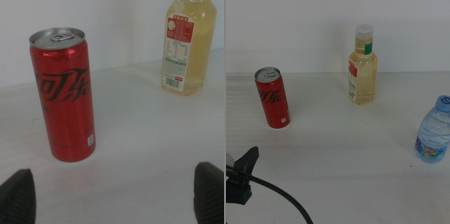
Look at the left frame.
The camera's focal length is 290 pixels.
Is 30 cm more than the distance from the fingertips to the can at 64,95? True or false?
true

